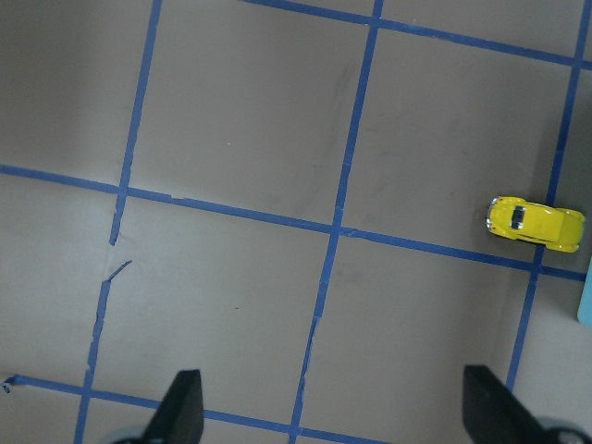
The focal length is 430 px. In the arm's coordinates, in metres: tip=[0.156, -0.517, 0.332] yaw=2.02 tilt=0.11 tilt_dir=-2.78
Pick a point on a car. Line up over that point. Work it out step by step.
Car: at (514, 217)
Going straight down, the gripper lands at: (307, 276)
Gap right in the image ≈ 0.229 m
Gap up in the image ≈ 0.064 m
Image right, in the arm's axes = (cos(yaw), sin(yaw)) = (cos(2.02), sin(2.02)) = (-0.434, 0.901)
Image up, in the arm's axes = (-sin(yaw), cos(yaw)) = (-0.901, -0.434)
Move = gap right × image right + gap up × image up = 0.229 × (-0.434, 0.901) + 0.064 × (-0.901, -0.434) = (-0.157, 0.179) m
Goal = tip + move = (0.156, -0.517) + (-0.157, 0.179) = (-0.001, -0.338) m
Length of the move = √((-0.157)² + 0.179²) = 0.238 m
Lined up to begin with (within 0.02 m)? 0.238 ≥ 0.02, so no
